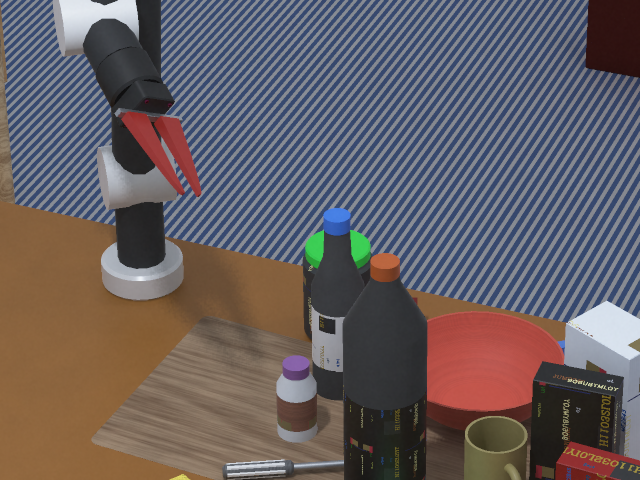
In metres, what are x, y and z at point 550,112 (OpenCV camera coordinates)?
(0.473, -0.262, 5.468)

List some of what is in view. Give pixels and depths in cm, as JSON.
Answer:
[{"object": "bowl", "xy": [484, 366], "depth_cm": 306.8}]

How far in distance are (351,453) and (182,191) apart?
329 mm

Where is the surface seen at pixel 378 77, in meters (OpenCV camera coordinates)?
(0.123, -0.342, 5.600)

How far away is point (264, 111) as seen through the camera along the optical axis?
5.49 m

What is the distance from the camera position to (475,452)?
278.9cm

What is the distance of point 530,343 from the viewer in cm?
305.0

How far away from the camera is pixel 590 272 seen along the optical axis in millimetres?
4966

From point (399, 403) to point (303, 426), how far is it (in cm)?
22.9

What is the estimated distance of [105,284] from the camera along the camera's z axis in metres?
3.23

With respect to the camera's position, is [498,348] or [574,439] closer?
[574,439]

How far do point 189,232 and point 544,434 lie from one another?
237.1 centimetres

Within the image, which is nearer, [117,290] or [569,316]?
[117,290]

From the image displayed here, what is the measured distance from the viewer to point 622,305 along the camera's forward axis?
4873mm

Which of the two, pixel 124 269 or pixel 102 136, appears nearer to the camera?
pixel 124 269

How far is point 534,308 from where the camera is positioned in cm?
486.9

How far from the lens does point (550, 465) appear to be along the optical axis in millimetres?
2808

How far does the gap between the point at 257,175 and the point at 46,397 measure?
2.25 m
